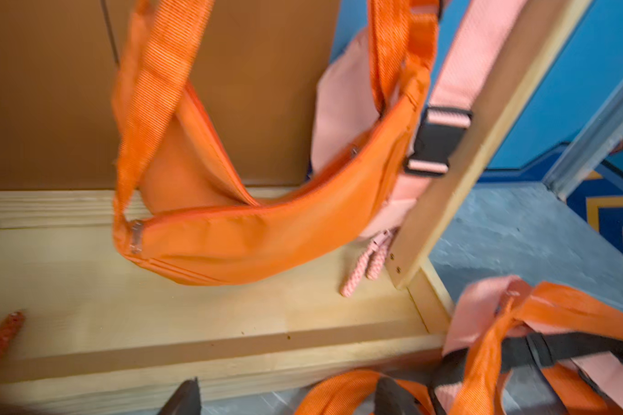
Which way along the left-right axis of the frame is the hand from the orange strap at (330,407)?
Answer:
left
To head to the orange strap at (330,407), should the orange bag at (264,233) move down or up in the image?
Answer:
down
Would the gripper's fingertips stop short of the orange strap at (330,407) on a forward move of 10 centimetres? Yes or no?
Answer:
yes
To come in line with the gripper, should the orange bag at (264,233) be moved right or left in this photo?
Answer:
right
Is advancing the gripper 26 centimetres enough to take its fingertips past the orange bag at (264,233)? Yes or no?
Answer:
yes
